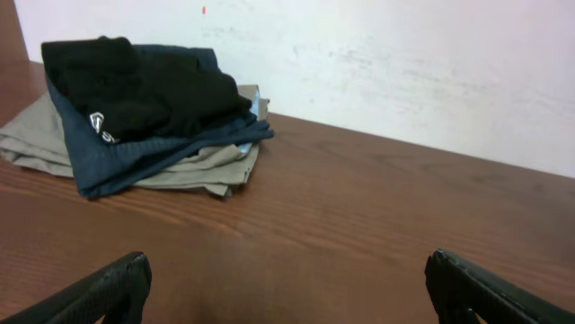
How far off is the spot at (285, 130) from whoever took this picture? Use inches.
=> 21.9 in
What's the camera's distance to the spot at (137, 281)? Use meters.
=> 0.088 m
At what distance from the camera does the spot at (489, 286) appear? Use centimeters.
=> 6.9 cm
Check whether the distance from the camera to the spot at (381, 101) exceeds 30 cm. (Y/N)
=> Y
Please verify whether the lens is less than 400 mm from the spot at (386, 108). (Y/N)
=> N
